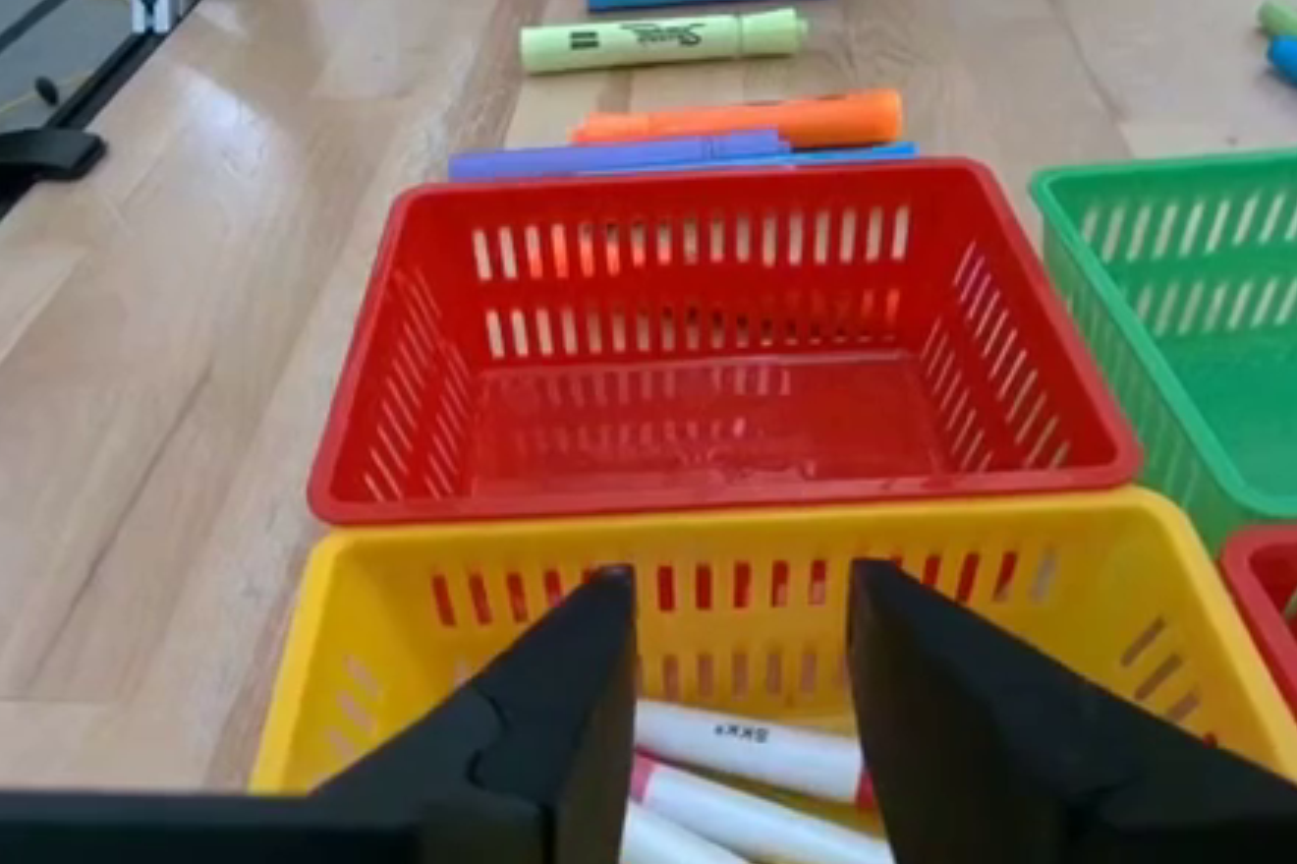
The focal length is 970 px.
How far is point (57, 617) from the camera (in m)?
0.229
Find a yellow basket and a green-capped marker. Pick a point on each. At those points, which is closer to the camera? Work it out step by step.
Yellow basket: at (1080, 564), depth ~ 17.3 cm
Green-capped marker: at (641, 42), depth ~ 40.0 cm
Compare the depths: 17.3 < 40.0
Answer: yellow basket
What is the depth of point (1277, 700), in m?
0.140
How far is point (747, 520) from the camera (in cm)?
16.7
